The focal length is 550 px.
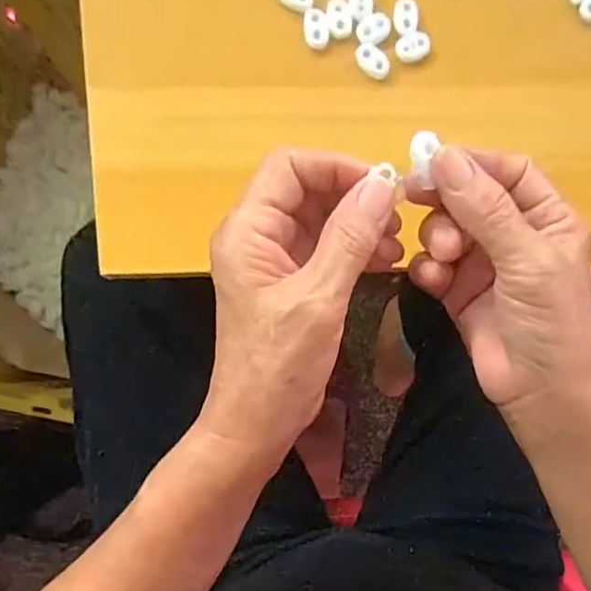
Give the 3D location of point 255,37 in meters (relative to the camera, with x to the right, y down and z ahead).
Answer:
(-0.016, -0.150, 0.394)

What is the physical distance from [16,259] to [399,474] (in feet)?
2.060

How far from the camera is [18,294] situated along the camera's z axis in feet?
2.815

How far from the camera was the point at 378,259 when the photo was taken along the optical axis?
272 mm

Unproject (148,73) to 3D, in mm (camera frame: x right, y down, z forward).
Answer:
(-78, -122, 386)

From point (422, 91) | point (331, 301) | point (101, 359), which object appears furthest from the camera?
point (101, 359)

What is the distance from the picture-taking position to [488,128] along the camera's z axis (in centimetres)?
38.9

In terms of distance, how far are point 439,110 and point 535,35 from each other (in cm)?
8.5

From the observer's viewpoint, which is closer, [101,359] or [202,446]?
[202,446]

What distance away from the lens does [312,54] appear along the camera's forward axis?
0.391 metres

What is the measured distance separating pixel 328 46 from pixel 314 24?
1.5cm

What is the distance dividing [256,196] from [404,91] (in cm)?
18.7

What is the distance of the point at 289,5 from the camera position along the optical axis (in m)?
0.394

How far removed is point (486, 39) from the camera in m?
0.393

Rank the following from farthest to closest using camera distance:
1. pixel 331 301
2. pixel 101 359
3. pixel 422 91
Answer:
1. pixel 101 359
2. pixel 422 91
3. pixel 331 301

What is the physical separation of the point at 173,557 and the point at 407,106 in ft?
1.003

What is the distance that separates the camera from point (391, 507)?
472 mm

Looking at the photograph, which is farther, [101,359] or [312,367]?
[101,359]

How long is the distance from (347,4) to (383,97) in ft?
0.190

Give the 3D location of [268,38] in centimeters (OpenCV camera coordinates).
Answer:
(-0.9, -15.0, 39.4)

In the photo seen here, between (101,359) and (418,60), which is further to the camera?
(101,359)

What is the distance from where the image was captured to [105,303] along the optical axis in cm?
48.9

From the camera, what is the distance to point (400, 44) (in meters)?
0.386
